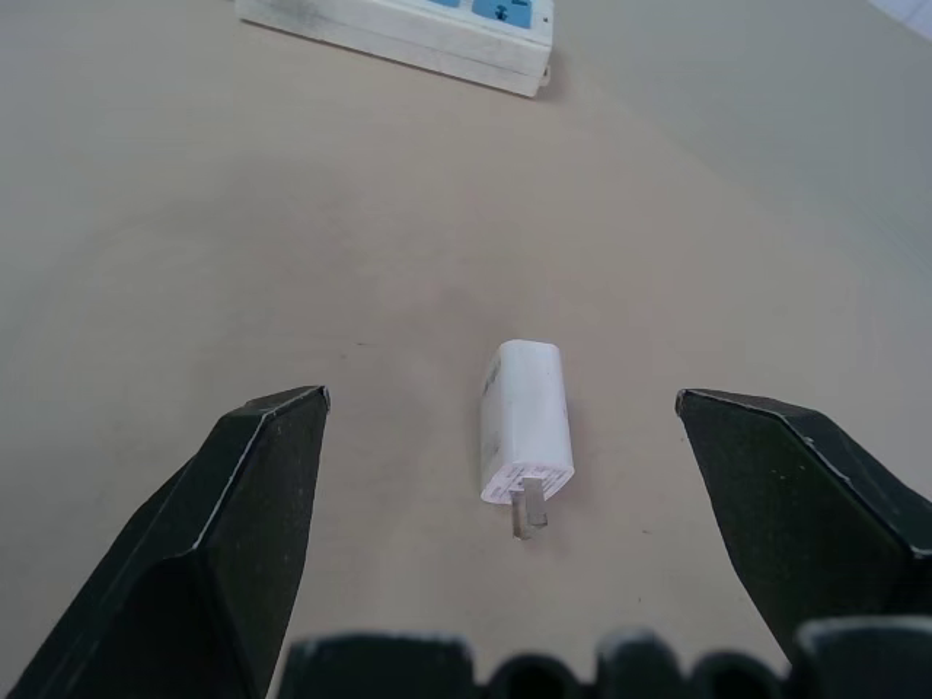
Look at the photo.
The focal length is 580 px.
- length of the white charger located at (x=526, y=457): 0.064m
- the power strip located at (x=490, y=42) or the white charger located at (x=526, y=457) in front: the white charger
